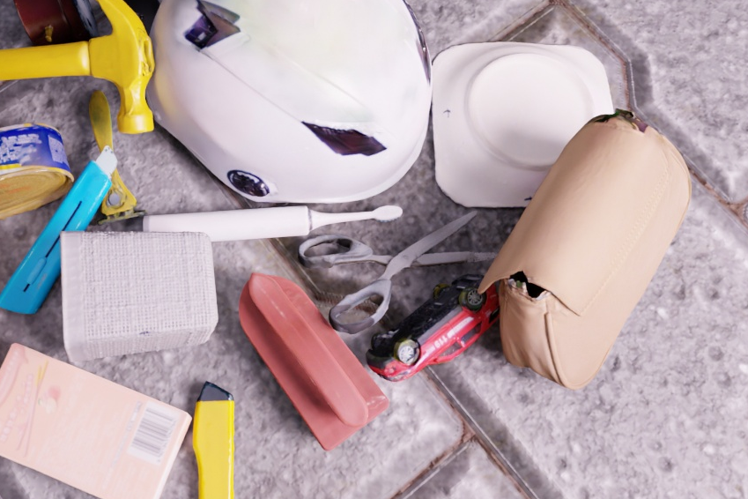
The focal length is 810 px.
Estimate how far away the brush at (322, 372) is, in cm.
63.5
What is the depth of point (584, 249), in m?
0.574
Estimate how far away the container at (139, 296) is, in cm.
63.7
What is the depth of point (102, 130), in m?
0.701
